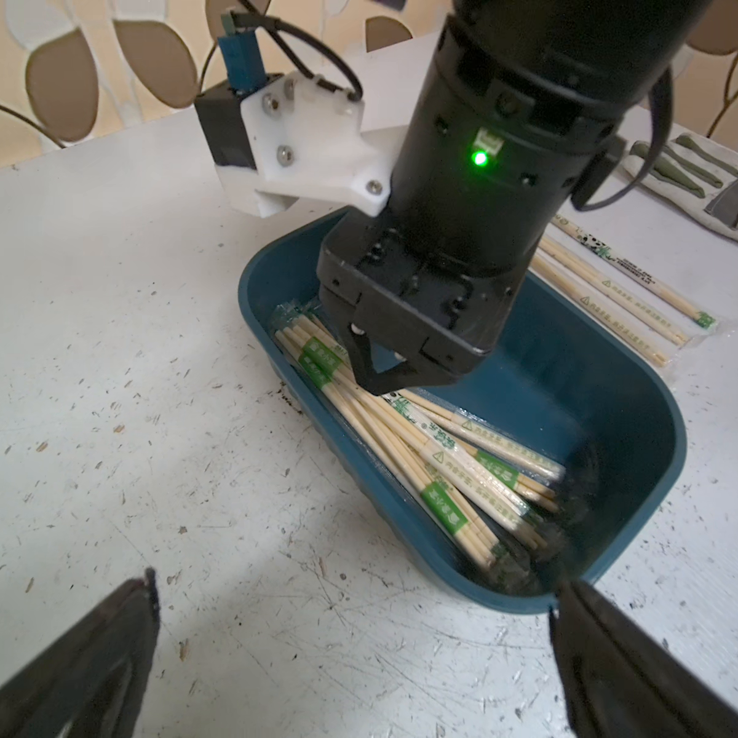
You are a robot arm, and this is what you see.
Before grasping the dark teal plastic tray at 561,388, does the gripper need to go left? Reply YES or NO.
NO
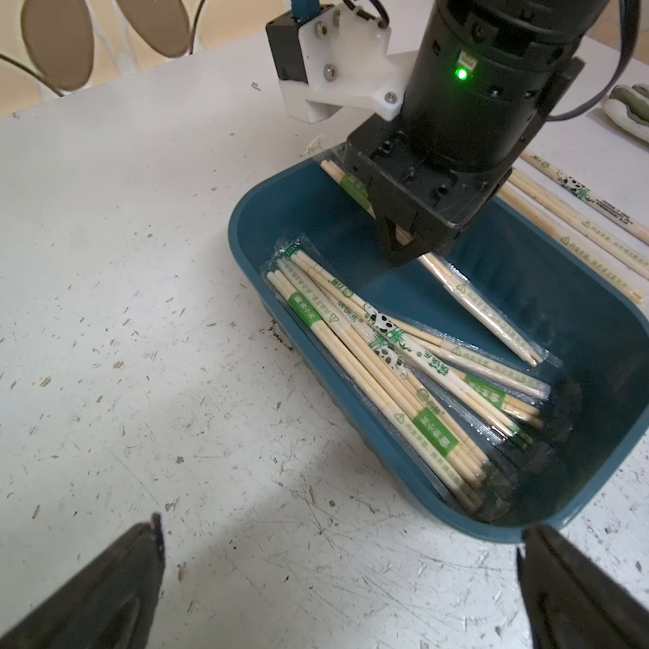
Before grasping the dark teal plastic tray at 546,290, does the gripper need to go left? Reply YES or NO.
NO
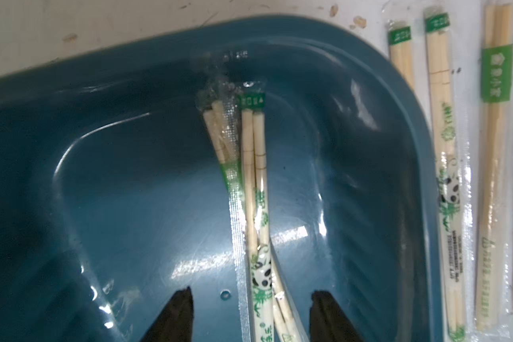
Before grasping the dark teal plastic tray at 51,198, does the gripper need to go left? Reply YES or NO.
YES
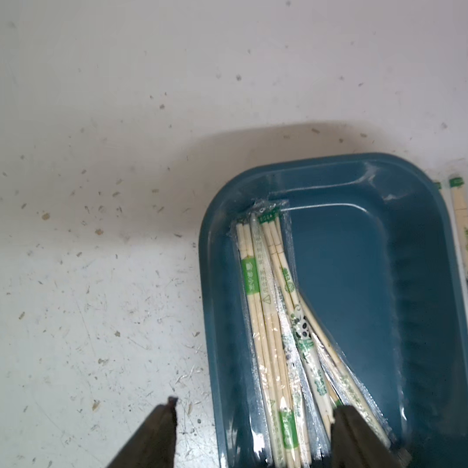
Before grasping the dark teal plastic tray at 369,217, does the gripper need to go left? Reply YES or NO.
NO
